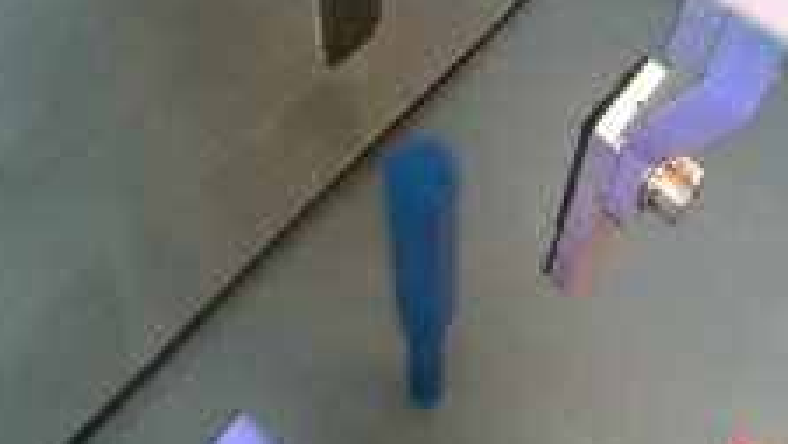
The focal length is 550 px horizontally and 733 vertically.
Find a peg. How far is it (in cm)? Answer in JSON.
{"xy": [425, 267], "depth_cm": 17.0}
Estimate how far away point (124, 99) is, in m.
0.233
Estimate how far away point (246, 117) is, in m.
0.262
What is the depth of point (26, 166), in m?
0.214
